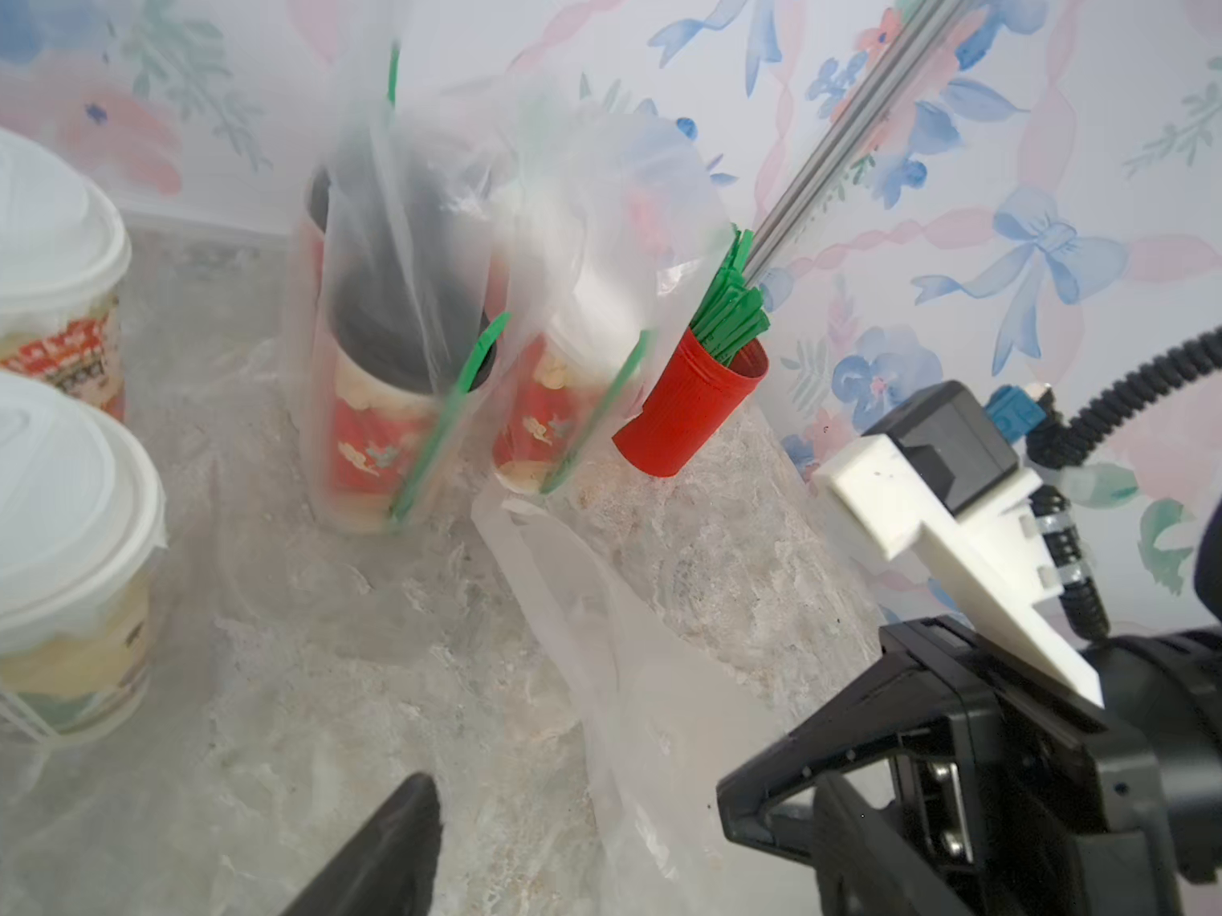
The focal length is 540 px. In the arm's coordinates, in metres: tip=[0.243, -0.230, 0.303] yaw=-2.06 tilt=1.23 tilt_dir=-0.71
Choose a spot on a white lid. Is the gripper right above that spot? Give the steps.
White lid: at (0, 236)
Where the gripper would land: (350, 913)
Offset right in the picture ≈ -0.207 m
Offset up in the picture ≈ 0.175 m
Picture right, in the arm's axes = (cos(yaw), sin(yaw)) = (cos(-2.06), sin(-2.06)) = (-0.470, -0.883)
Picture up, in the arm's axes = (-sin(yaw), cos(yaw)) = (0.883, -0.470)
Move = offset right · picture right + offset up · picture up = -0.207 · (-0.470, -0.883) + 0.175 · (0.883, -0.470) = (0.252, 0.101) m
Target = tip + move = (0.243, -0.230) + (0.252, 0.101) = (0.495, -0.129) m
Length of the move = √(0.252² + 0.101²) = 0.271 m
Lined up (within 0.02 m)? 0.271 ≥ 0.02, so no
